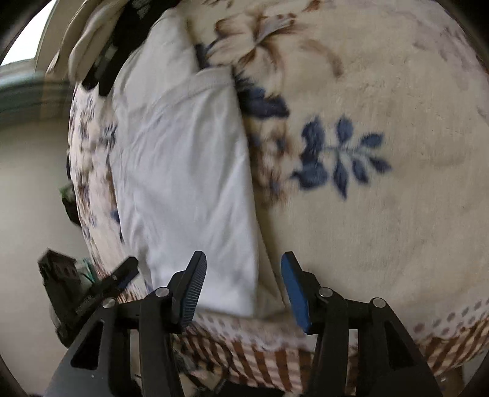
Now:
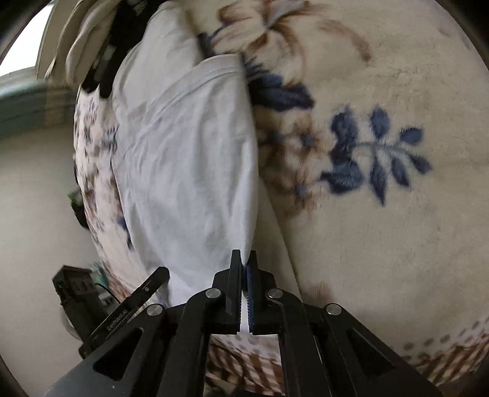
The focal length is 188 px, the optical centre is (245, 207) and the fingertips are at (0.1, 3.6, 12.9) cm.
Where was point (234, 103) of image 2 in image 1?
[227, 108]
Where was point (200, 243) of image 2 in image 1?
[189, 230]
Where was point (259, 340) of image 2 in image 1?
[241, 325]
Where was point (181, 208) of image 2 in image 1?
[175, 197]
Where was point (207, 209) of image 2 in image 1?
[198, 198]
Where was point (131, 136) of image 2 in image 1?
[131, 133]
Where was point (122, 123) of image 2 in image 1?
[121, 121]
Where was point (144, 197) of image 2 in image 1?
[141, 188]
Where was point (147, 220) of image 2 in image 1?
[142, 210]
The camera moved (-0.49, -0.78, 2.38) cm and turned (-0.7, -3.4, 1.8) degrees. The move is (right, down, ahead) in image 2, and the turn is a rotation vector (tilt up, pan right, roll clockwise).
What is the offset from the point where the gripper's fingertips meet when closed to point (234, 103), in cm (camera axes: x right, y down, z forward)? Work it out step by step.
Match in image 1: (227, 108)
Lens distortion: too large to triangulate
Estimated depth ≈ 11.6 cm
Right of the camera ≈ -0.8 cm
Down from the camera ≈ -7.3 cm
Offset = (right, down, depth) - fingertips = (-0.8, -7.3, 11.6) - (0.1, 3.6, 12.9) = (-0.9, -10.9, -1.3) cm
Between the fingers? no
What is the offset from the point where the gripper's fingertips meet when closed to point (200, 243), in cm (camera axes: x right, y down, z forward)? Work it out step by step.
Match in image 1: (189, 230)
Lens distortion: small
With the camera's turn undone = (189, 230) rotated by (0.7, 3.4, -1.8) degrees = (202, 229)
Parallax in y = 229 - 243 = -14 px
Pixels from centre = 229 - 207 = 22 px
Depth = (focal length · move down - pixels from centre · move ahead) / parallax = (188 · (-0.78) - 22 · 2.38) / (-14) = (-146.64 - 52.36) / (-14) = -199 / (-14) = 14.2 cm
Right of the camera ≈ -3.6 cm
Down from the camera ≈ 2.8 cm
Offset = (right, down, depth) - fingertips = (-3.6, 2.8, 14.2) - (0.1, 3.6, 12.9) = (-3.7, -0.8, 1.3) cm
Between the fingers? maybe
